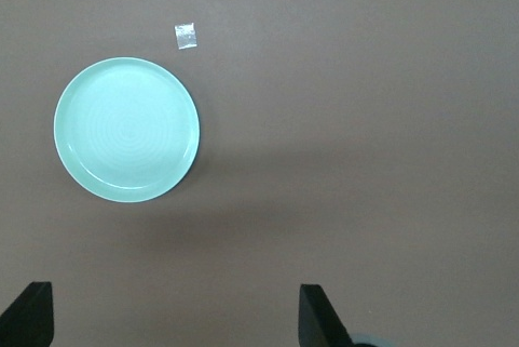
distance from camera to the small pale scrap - 52.6 cm.
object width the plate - 18.3 cm.
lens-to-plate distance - 53.9 cm.
